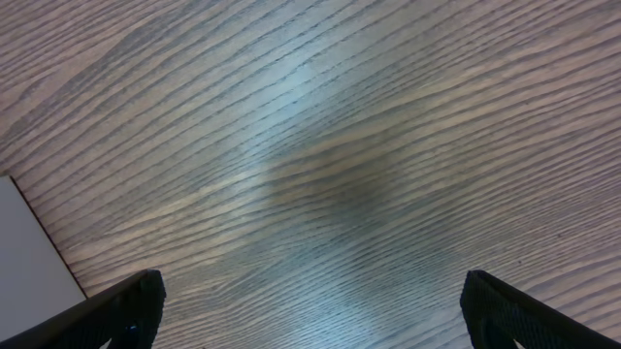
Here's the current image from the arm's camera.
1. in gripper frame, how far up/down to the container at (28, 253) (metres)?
0.072 meters down.
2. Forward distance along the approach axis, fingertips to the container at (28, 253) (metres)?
Roughly 0.104 meters.
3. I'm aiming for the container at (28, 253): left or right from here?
Left.
